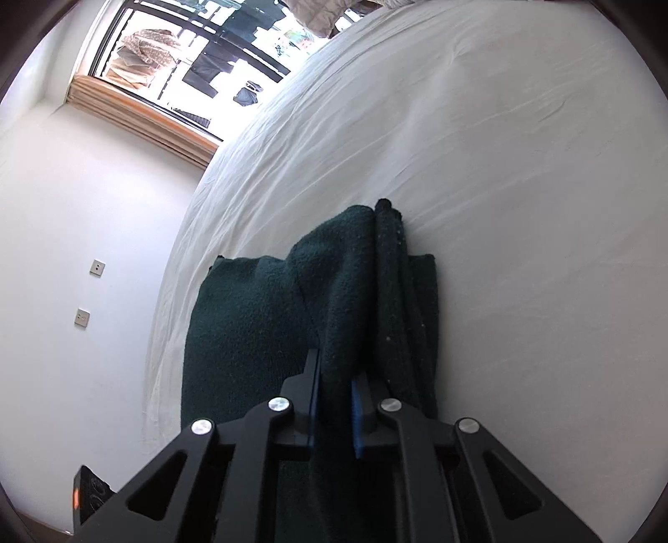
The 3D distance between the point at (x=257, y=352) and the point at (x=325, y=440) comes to 73 mm.
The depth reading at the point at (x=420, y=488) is 44 mm.
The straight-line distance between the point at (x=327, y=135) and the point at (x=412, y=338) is 297 mm.
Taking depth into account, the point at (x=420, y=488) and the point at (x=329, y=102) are 472 mm apart.
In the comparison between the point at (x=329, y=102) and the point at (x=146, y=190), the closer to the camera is the point at (x=329, y=102).
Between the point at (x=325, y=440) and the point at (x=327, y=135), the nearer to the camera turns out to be the point at (x=325, y=440).
